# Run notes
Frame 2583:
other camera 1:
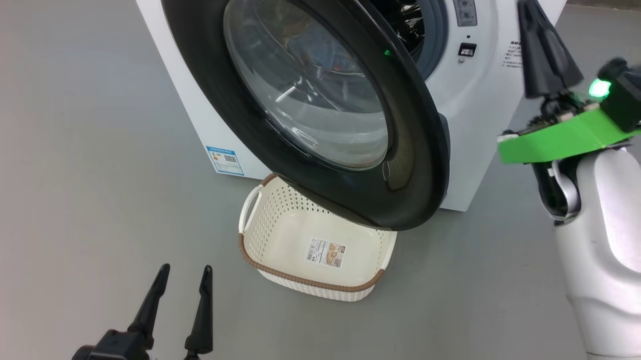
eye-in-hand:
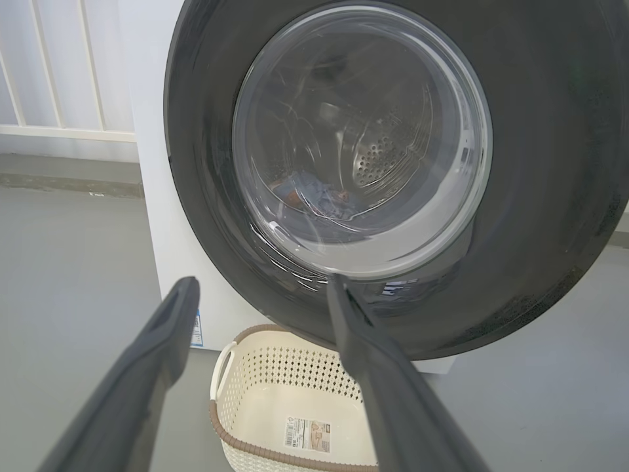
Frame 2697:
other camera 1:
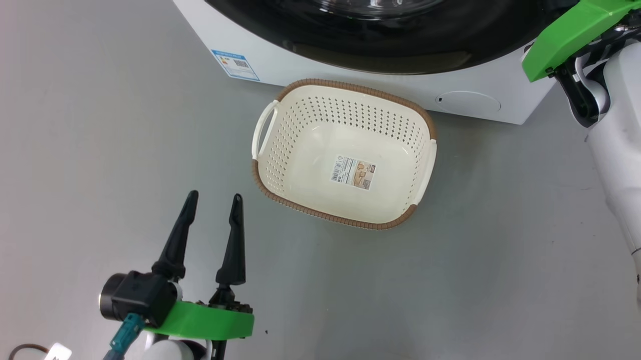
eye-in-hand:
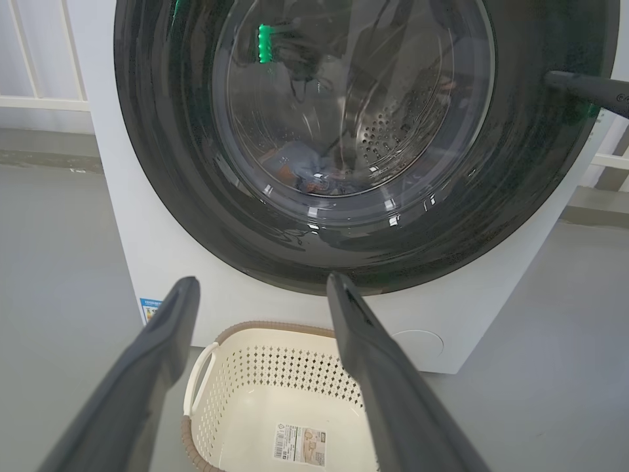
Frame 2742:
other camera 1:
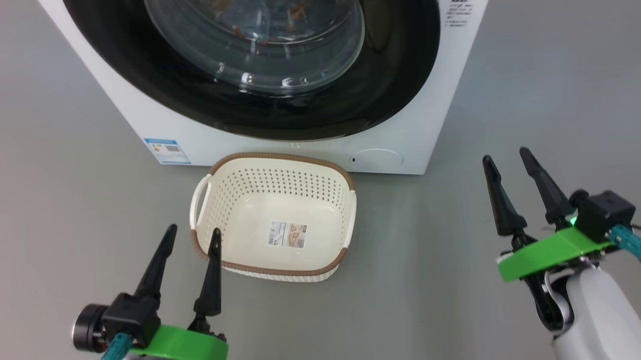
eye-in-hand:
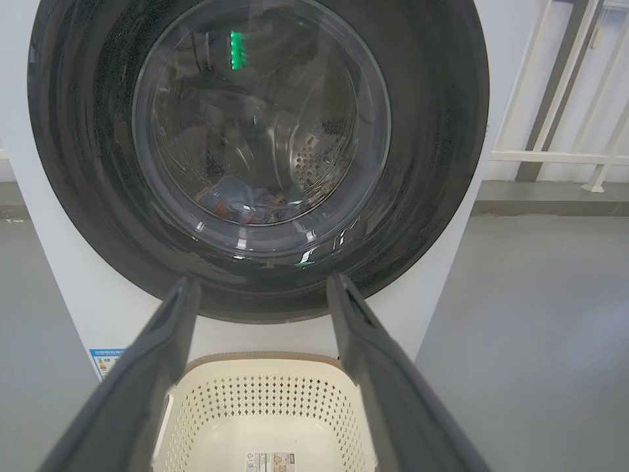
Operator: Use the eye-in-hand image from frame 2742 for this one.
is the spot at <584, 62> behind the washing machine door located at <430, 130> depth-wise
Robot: yep
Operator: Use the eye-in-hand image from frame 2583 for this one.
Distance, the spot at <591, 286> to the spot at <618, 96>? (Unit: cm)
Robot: around 109.9 cm
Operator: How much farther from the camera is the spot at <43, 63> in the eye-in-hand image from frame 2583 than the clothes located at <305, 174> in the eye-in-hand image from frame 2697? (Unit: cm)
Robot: 53.1 cm
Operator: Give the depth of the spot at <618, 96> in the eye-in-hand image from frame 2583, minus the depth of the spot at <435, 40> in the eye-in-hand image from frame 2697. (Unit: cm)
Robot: -9.6 cm
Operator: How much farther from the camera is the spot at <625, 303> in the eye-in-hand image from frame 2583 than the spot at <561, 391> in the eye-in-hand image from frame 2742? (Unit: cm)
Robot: 35.9 cm
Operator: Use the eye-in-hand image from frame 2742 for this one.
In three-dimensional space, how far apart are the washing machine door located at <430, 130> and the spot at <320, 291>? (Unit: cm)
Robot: around 22.7 cm
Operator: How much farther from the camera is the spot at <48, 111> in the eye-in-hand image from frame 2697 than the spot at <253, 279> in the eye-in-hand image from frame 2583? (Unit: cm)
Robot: 56.7 cm
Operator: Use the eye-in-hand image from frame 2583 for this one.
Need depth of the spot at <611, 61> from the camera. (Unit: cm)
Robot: around 21.7 cm
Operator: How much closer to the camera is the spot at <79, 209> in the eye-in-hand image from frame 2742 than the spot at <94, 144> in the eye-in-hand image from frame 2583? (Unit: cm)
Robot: 84.5 cm
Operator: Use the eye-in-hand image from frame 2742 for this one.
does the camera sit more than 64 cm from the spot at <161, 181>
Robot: nope
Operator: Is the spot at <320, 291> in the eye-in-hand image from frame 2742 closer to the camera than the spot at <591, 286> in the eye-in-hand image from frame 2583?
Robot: yep
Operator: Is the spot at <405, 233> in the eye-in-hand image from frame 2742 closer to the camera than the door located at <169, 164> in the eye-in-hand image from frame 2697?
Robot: nope
